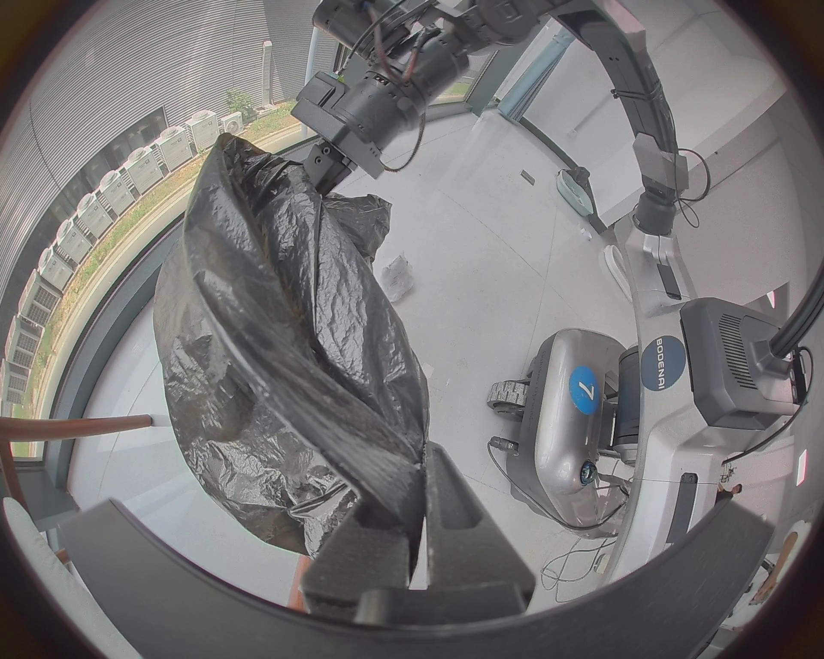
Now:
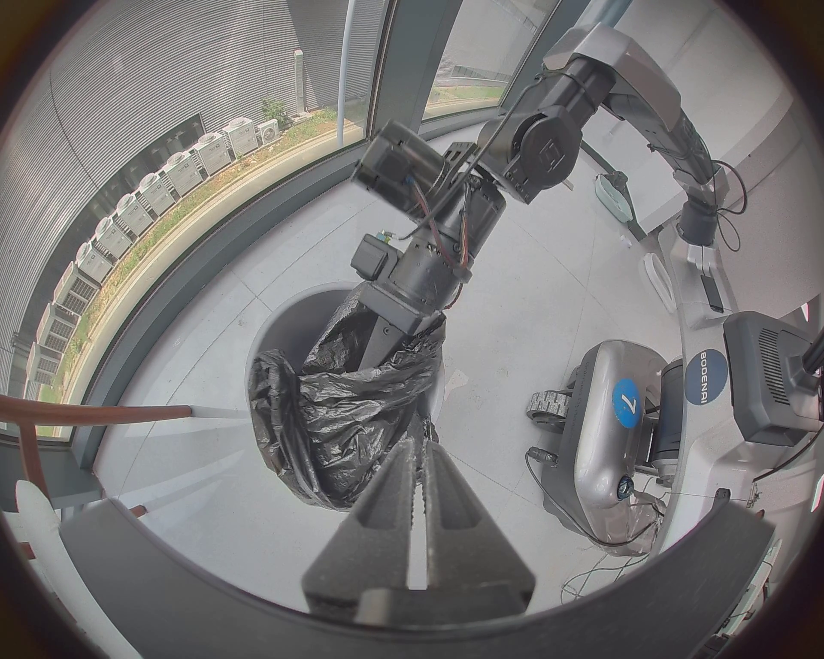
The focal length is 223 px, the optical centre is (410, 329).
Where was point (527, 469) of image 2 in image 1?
[490, 458]
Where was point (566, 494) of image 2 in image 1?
[530, 482]
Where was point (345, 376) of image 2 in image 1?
moved
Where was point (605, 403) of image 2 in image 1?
[563, 390]
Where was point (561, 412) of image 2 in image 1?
[520, 401]
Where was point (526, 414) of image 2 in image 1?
[487, 404]
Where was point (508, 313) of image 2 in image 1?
[466, 305]
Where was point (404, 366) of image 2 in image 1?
moved
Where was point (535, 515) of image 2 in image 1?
[504, 502]
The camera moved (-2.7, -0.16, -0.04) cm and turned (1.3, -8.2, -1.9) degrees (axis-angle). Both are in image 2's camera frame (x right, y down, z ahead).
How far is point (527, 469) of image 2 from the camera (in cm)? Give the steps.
Same point in image 1: (490, 458)
Lens distortion: too large to triangulate
Depth: about 47.4 cm
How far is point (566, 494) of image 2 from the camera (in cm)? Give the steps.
Same point in image 1: (530, 482)
Lens distortion: too large to triangulate
Depth: about 31.1 cm
